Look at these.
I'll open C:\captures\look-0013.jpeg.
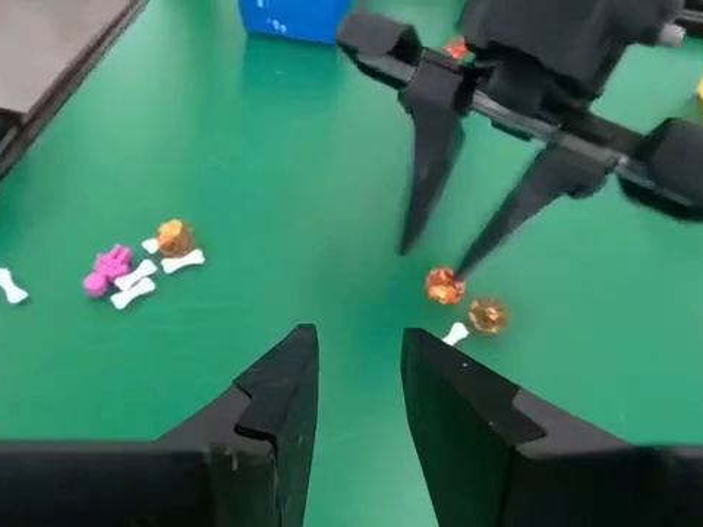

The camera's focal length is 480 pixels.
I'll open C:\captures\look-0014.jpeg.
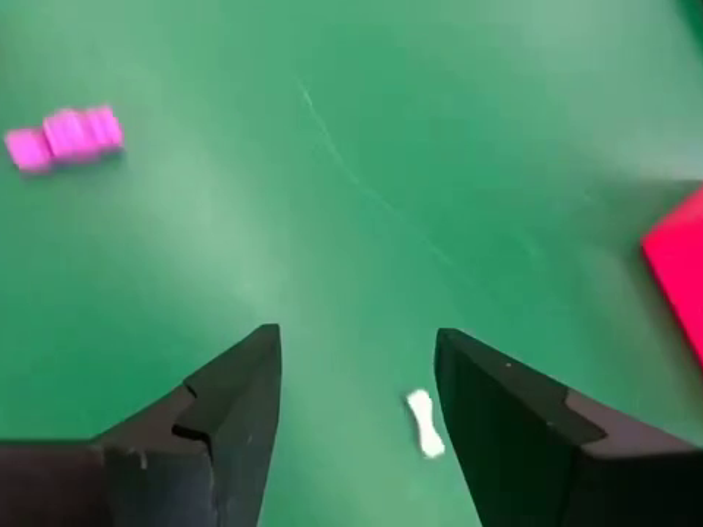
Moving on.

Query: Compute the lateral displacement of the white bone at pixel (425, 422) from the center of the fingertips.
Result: Right by 1.3 inches
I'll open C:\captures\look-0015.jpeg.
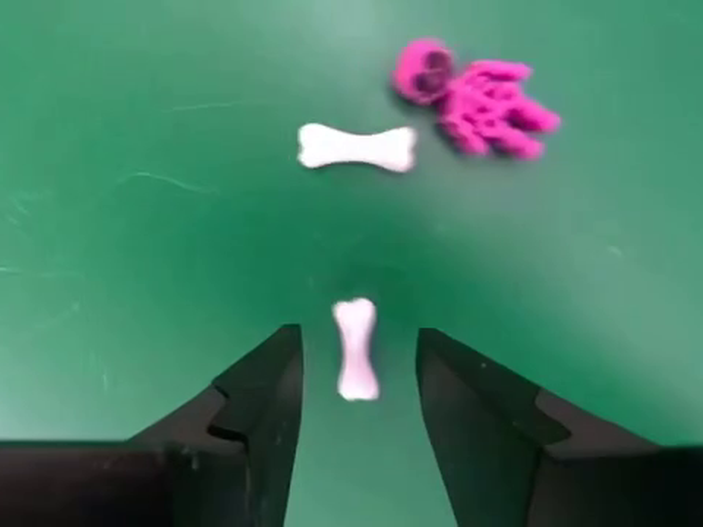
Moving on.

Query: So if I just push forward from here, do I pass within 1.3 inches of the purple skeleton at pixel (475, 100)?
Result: Nope
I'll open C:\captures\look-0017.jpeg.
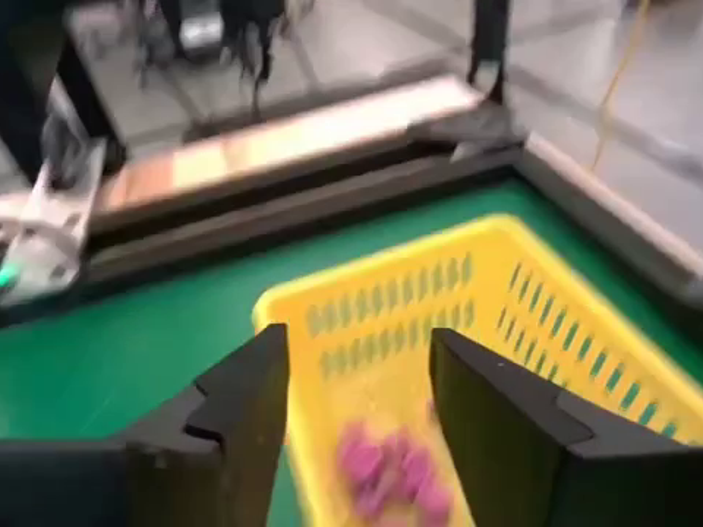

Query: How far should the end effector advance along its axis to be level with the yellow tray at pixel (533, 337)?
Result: 2.7 inches
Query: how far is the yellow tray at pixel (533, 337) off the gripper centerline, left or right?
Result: Right by 2.9 inches
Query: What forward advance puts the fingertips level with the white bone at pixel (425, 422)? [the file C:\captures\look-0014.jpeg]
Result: 2.8 inches
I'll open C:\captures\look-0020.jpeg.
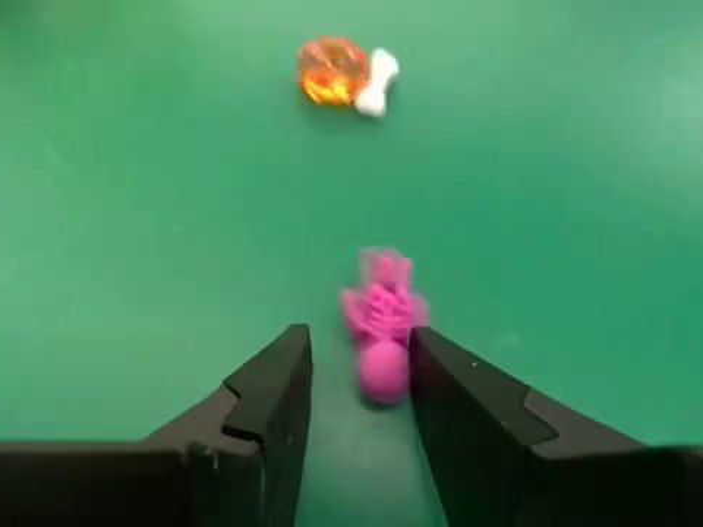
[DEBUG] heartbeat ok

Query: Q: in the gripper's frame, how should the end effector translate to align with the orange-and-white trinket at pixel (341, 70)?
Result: Left by 0.1 inches and up by 2.4 inches
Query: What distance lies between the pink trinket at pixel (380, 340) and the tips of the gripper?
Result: 0.2 inches
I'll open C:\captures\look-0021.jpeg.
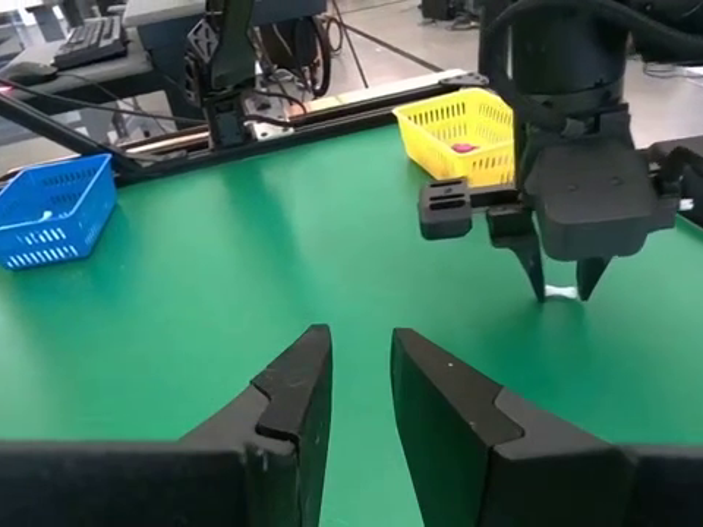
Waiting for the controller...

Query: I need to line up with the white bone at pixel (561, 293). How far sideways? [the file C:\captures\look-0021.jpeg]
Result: Right by 6.6 inches
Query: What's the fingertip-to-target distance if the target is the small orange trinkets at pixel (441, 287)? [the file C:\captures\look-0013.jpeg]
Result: 8.2 inches
